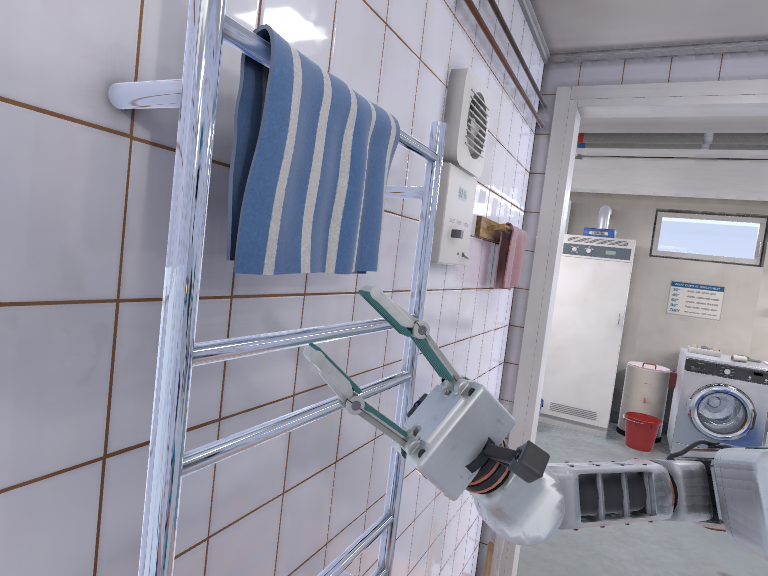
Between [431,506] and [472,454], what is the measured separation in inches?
43.44

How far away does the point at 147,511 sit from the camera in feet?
1.395

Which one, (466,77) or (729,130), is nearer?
(466,77)

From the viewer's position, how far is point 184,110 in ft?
1.320

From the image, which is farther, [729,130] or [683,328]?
[683,328]

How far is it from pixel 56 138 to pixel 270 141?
171mm

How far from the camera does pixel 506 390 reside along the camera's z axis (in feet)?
6.831

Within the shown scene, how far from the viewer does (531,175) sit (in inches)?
79.97

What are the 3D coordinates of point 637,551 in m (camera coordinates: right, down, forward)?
(1.326, 1.378, 2.658)

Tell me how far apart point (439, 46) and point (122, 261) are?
850 mm

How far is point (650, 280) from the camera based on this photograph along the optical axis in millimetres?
4859

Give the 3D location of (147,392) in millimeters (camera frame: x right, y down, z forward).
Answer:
(-246, 109, 529)

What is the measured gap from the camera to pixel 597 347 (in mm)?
4507

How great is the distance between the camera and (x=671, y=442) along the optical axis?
4293mm

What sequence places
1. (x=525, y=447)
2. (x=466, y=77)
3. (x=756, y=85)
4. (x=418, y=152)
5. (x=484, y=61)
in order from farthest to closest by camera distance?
(x=756, y=85) > (x=484, y=61) > (x=466, y=77) > (x=418, y=152) > (x=525, y=447)

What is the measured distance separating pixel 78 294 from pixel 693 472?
713 mm

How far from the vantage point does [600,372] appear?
177.08 inches

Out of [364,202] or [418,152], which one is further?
[418,152]

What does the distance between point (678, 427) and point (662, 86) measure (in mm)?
3384

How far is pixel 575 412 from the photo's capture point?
4593 mm

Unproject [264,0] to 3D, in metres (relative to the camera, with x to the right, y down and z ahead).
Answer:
(-0.142, -0.341, 0.603)

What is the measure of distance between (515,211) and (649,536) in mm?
2150

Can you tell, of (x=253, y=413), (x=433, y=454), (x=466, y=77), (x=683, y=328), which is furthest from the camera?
(x=683, y=328)
